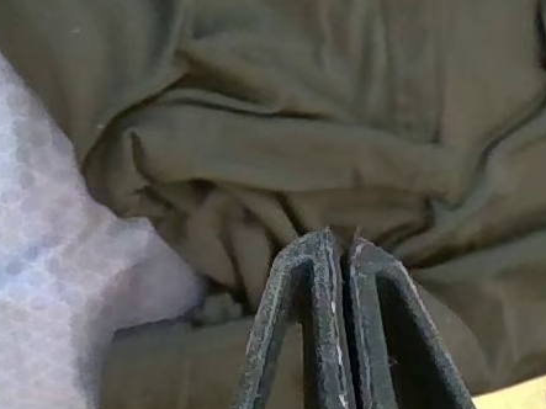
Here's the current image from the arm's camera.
depth of pixel (173,14) 27.5 cm
Using depth, how far is the wrinkled garment at pixel (364,54) from pixel (165,235)? 10.6 cm
Measure the straight-line distance from pixel (265,104) to pixel (414,27). 7.5 cm
Of pixel (414,27) and pixel (100,264), is the latter farther from the camera? no
How far back from the lens is the wrinkled garment at pixel (364,54)? 31.9 cm
Now find how far pixel (519,170) is from pixel (173,14). 16.9 cm
